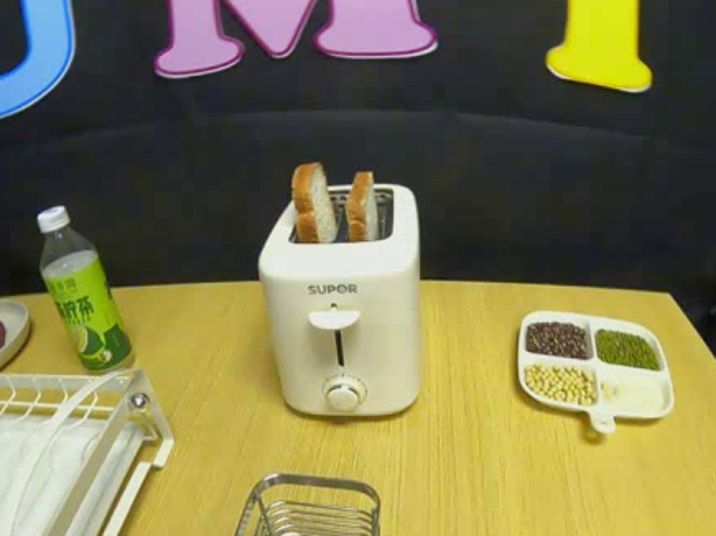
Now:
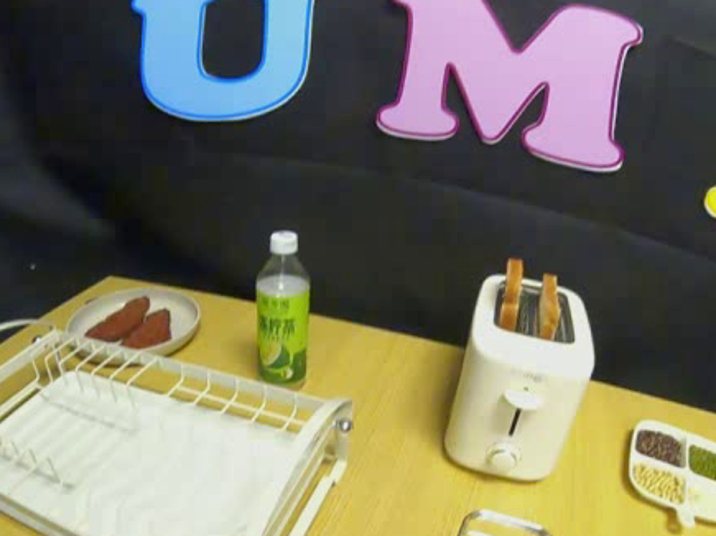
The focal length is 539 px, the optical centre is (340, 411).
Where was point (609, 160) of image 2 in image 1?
[421, 43]
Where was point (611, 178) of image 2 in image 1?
[429, 60]
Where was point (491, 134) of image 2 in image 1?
[280, 47]
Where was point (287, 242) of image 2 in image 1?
[55, 217]
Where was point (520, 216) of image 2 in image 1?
[341, 124]
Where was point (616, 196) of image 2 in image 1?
[442, 78]
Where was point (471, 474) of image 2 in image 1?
[320, 421]
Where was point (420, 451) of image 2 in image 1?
[259, 408]
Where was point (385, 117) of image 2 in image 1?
[164, 62]
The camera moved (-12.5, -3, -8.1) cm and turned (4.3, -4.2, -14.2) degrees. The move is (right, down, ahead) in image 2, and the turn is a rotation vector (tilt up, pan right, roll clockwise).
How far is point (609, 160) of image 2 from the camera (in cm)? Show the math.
In image 1: (421, 43)
Lens distortion: too large to triangulate
Depth ≈ 60.2 cm
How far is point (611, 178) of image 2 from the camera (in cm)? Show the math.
In image 1: (429, 60)
Lens distortion: too large to triangulate
Depth ≈ 61.9 cm
